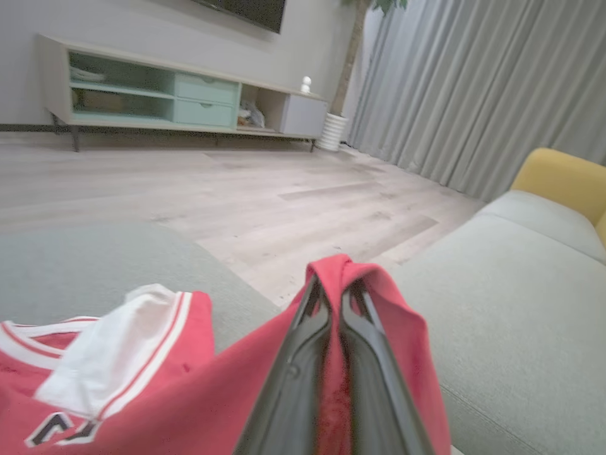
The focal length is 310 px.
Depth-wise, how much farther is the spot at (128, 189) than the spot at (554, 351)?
1.03 m.
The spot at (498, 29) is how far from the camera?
2.81 m or so.
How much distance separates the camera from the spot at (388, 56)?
Close to 3.49 m.
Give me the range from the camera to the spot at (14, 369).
0.25 m from the camera.
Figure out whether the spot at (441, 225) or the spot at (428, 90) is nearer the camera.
The spot at (441, 225) sits closer.
